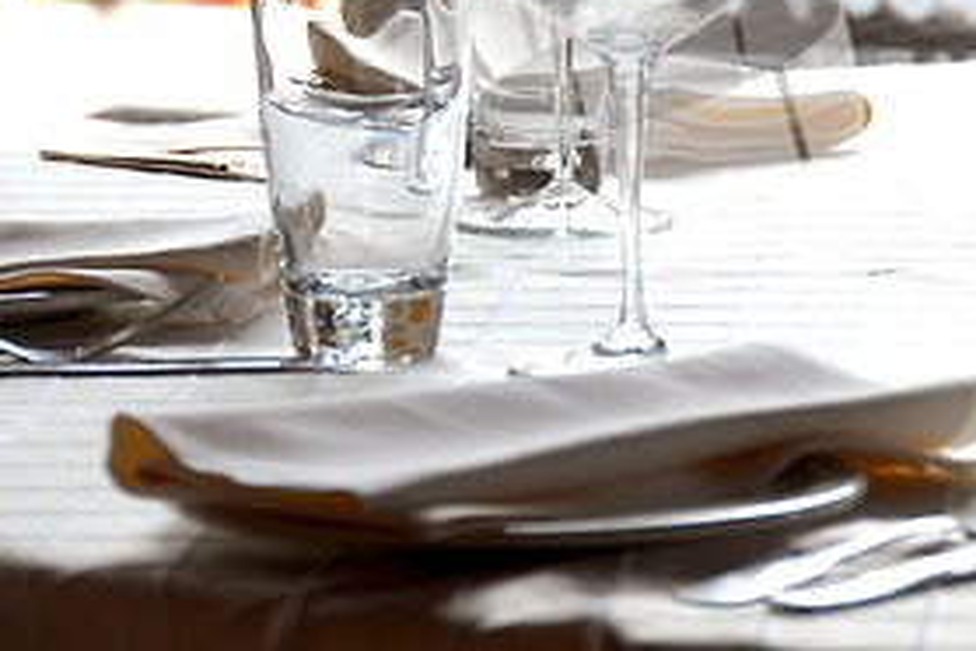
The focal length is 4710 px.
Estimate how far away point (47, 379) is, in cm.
134.4
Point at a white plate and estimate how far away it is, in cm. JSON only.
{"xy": [589, 533], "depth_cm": 114.4}
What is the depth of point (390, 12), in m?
1.35
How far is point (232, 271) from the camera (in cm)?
142.2
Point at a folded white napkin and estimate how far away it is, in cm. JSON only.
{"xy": [543, 439], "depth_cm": 118.3}
